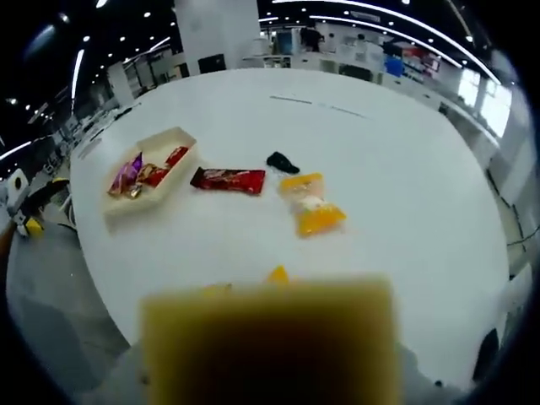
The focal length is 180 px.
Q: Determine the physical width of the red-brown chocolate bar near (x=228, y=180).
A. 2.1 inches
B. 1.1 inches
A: B
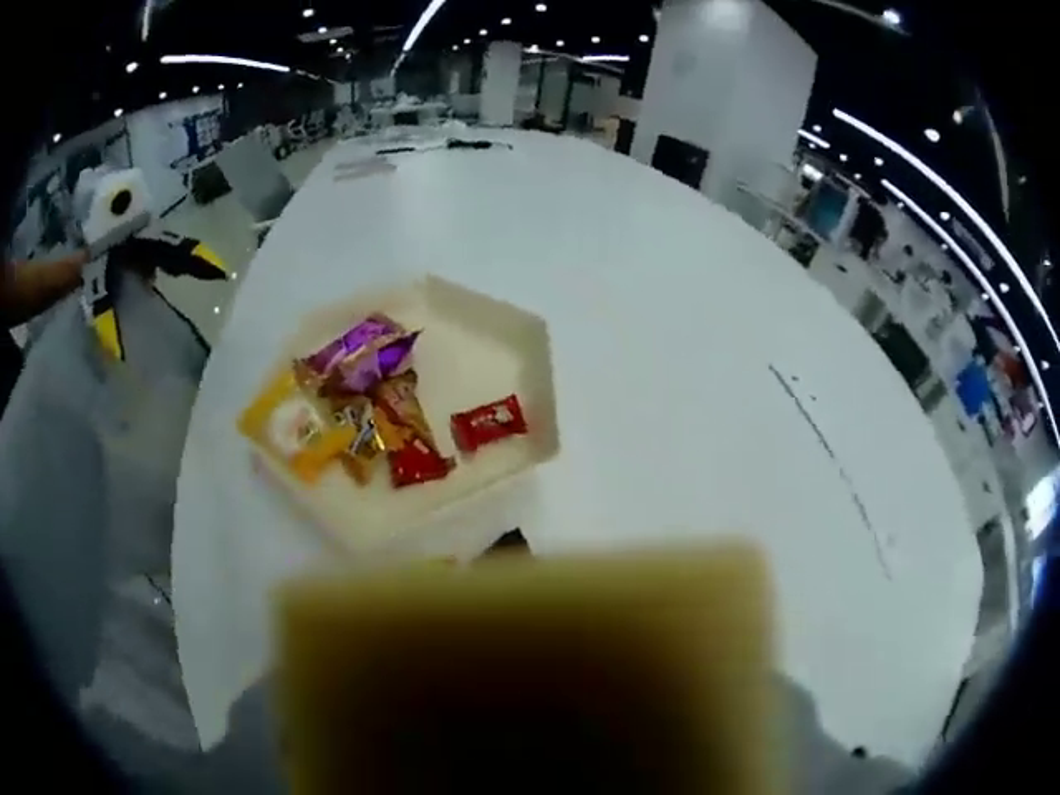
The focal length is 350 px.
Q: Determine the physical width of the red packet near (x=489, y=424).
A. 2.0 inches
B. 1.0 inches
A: B
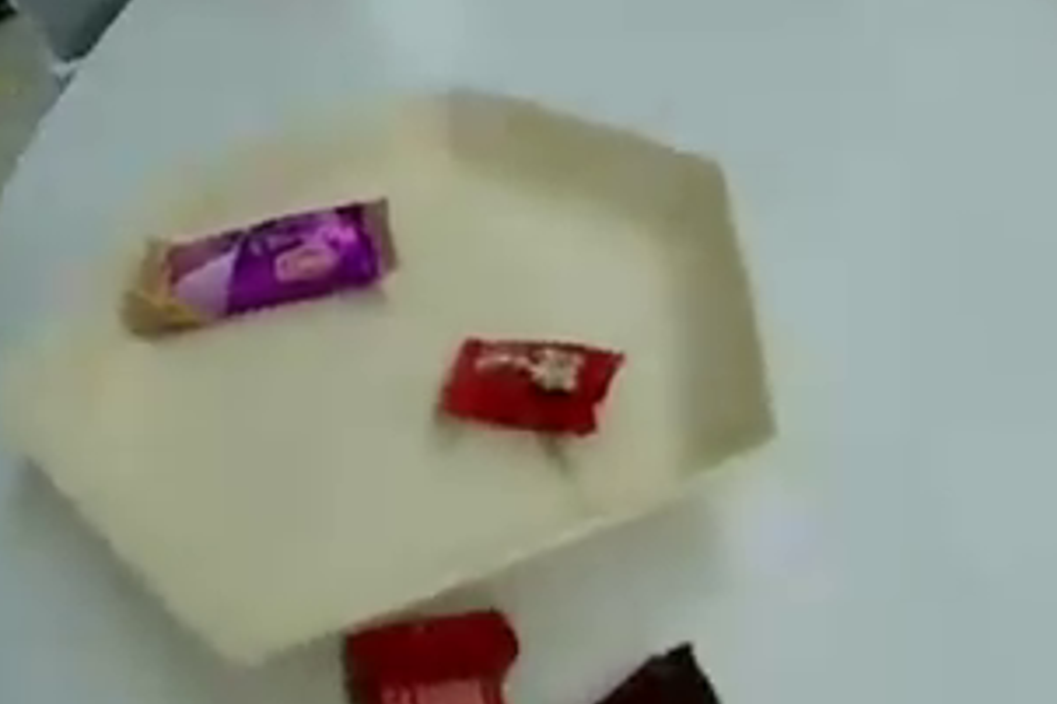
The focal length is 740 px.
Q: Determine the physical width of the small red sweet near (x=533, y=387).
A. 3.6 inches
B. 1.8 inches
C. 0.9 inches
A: C
